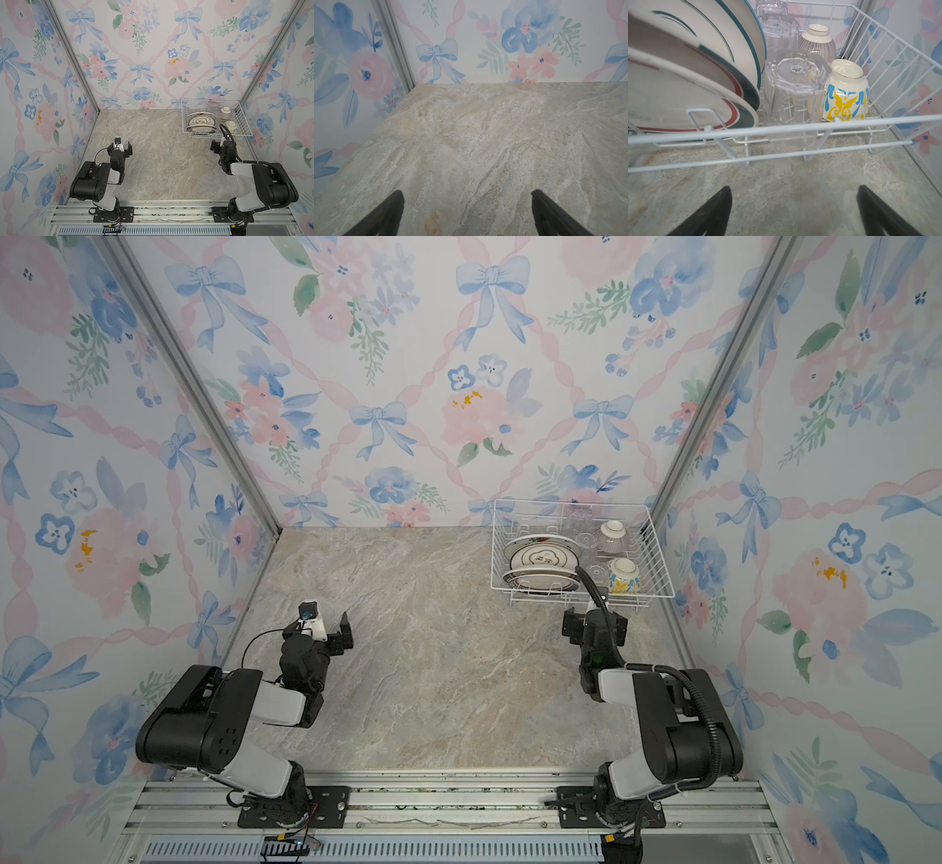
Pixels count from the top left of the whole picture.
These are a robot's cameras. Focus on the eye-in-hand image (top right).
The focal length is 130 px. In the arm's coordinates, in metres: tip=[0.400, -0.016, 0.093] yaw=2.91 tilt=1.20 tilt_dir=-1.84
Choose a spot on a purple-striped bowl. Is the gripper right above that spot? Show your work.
Purple-striped bowl: at (817, 44)
Spot straight below the gripper: (786, 214)
Gap right in the image ~ 0.053 m
Gap up in the image ~ 0.280 m
Image right, in the arm's axes = (cos(yaw), sin(yaw)) = (cos(2.91), sin(2.91)) = (-0.973, 0.230)
Image up, in the arm's axes = (-sin(yaw), cos(yaw)) = (-0.230, -0.973)
Move = gap right * image right + gap up * image up = 0.053 * (-0.973, 0.230) + 0.280 * (-0.230, -0.973) = (-0.116, -0.260) m
Target = tip + move = (0.400, -0.016) + (-0.116, -0.260) = (0.284, -0.276) m
Length of the move = sqrt((-0.116)**2 + (-0.260)**2) = 0.285 m
Lined up (within 0.02 m)? 0.285 >= 0.02, so no
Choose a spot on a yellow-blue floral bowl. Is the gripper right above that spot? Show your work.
Yellow-blue floral bowl: at (847, 91)
Spot straight below the gripper: (786, 214)
Gap right in the image ~ 0.078 m
Gap up in the image ~ 0.126 m
Image right, in the arm's axes = (cos(yaw), sin(yaw)) = (cos(2.91), sin(2.91)) = (-0.973, 0.230)
Image up, in the arm's axes = (-sin(yaw), cos(yaw)) = (-0.230, -0.973)
Move = gap right * image right + gap up * image up = 0.078 * (-0.973, 0.230) + 0.126 * (-0.230, -0.973) = (-0.105, -0.105) m
Target = tip + move = (0.400, -0.016) + (-0.105, -0.105) = (0.295, -0.121) m
Length of the move = sqrt((-0.105)**2 + (-0.105)**2) = 0.148 m
Lined up (within 0.02 m)? 0.148 >= 0.02, so no
